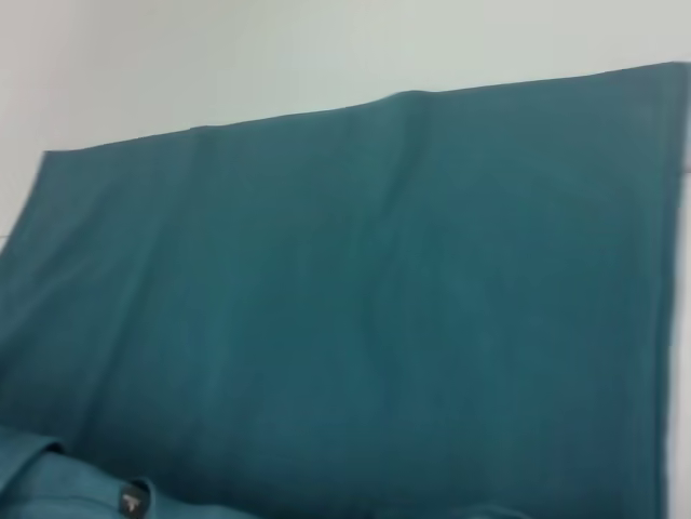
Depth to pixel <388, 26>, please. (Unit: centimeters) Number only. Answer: 52.0
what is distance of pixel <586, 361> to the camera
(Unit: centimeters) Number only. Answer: 32.2
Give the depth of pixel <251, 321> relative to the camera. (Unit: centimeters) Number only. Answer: 42.5
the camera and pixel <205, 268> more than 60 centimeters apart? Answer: No
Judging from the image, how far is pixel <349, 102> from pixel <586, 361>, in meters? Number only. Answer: 0.269
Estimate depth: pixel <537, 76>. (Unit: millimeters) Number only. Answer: 428
